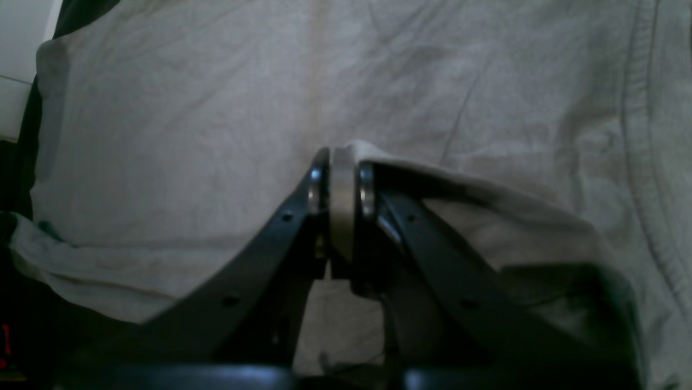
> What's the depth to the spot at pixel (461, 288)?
Approximately 0.060 m.
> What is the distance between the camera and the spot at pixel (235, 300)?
Approximately 0.059 m.
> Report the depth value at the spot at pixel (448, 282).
Approximately 0.062 m.
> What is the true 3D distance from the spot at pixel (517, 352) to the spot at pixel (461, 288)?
Approximately 0.015 m.
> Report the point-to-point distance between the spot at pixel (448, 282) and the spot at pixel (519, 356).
Approximately 0.018 m.
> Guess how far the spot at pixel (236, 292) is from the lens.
Approximately 0.060 m.
